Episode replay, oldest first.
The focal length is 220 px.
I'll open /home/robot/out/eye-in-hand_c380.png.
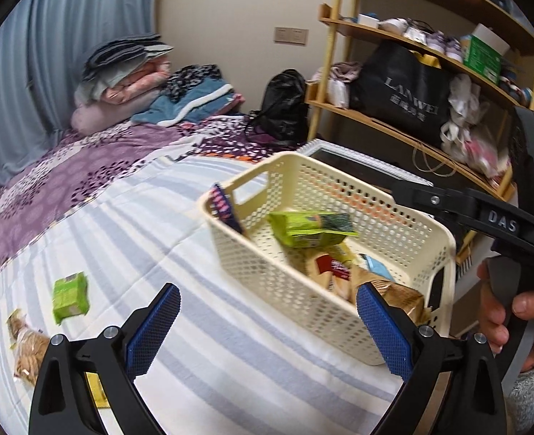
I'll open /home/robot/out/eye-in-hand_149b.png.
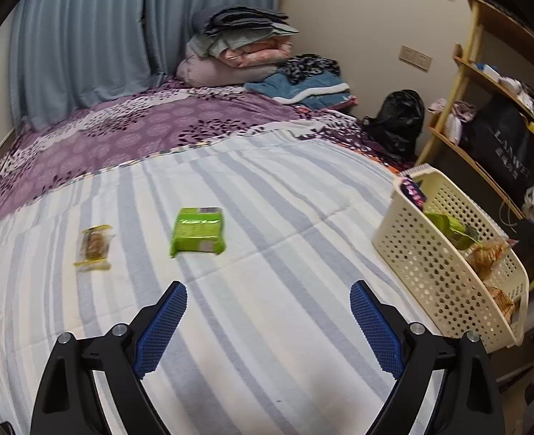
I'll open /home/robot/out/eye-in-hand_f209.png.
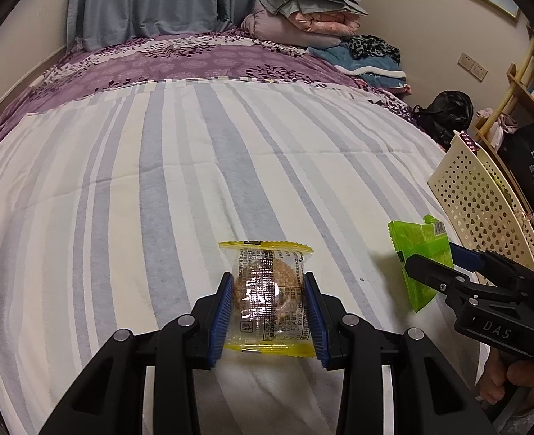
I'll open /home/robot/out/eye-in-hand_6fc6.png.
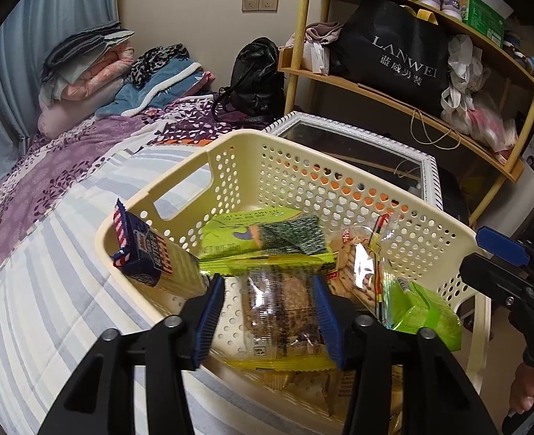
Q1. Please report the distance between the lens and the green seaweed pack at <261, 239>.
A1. ~131 millimeters

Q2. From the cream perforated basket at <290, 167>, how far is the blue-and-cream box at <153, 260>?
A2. ~160 millimeters

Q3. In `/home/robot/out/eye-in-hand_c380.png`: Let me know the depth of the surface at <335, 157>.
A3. ~634 millimeters

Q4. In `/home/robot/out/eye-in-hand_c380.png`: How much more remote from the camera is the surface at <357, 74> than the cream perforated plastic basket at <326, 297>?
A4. ~431 millimeters

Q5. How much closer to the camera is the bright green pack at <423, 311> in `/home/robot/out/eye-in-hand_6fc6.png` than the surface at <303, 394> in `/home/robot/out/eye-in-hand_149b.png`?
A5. 43 millimeters

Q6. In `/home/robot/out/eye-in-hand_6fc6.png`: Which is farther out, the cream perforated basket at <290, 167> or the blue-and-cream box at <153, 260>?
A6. The cream perforated basket

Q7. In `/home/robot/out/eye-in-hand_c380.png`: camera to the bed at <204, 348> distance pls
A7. ~209 millimeters

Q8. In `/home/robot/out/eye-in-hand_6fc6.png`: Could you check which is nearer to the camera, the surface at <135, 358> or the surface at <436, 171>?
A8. The surface at <135, 358>

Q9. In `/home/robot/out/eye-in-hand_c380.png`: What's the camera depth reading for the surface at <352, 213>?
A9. ~319 millimeters

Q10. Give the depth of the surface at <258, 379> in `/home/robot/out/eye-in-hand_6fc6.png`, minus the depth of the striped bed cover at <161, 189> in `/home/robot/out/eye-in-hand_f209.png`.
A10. -94 millimeters

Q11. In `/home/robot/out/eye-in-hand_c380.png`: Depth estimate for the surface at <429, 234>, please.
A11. ~252 millimeters

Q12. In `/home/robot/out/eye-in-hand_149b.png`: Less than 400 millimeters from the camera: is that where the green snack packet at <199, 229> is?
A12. Yes

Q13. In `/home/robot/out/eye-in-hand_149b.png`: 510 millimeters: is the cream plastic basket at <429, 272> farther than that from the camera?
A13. No

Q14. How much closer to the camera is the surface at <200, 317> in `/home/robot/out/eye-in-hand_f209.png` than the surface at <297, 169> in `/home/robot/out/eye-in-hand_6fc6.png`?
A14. 147 millimeters

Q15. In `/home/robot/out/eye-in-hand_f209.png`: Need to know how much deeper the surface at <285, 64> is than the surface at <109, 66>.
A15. ~242 millimeters

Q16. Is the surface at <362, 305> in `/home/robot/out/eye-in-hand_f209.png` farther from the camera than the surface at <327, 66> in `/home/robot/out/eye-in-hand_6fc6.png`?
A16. No

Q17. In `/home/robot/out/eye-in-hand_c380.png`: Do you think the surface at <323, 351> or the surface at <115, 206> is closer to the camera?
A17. The surface at <323, 351>

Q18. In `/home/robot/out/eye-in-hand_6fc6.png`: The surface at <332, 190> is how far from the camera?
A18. ~213 millimeters

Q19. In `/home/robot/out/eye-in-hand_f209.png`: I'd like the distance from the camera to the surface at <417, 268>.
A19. ~133 millimeters

